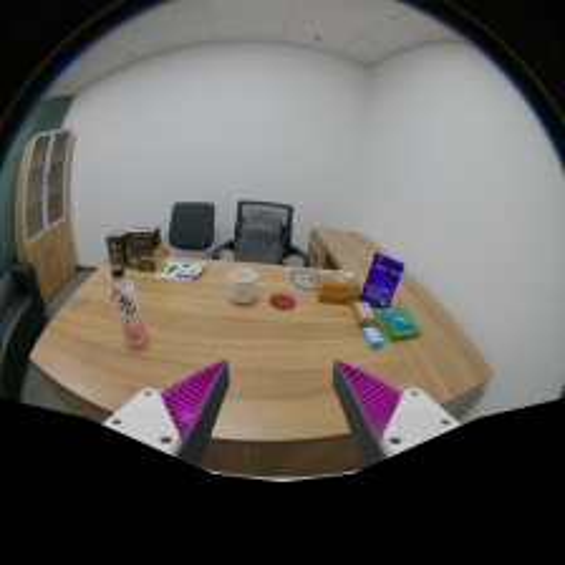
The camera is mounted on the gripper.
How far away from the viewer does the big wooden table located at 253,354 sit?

51.5 cm

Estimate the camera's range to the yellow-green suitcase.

There isn't a yellow-green suitcase in this view.

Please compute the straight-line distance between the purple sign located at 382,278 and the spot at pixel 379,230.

94.1 cm

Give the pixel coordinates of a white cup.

243,286

